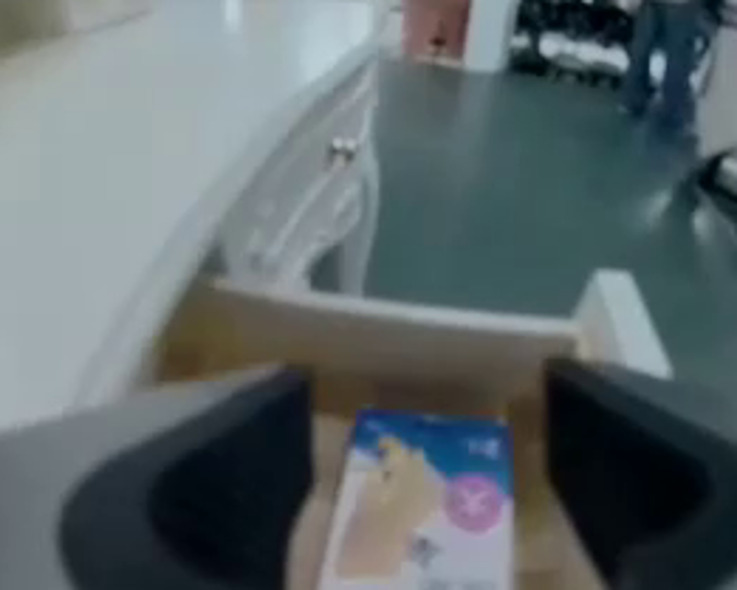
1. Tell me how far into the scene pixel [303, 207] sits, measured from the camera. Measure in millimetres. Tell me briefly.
381 millimetres, roughly.
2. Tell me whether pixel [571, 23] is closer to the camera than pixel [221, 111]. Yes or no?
No
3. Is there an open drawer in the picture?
Yes, there is an open drawer in front of the gripper.
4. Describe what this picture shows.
A gripper with dark jaws is over an open drawer holding a blue and white box with a pink circle, beside a white piece of furniture in a room with a dark greenish floor and a person's legs in the background.
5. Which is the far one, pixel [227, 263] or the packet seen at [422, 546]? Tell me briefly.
Pixel [227, 263] is more distant.
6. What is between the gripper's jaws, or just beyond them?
A blue and white box
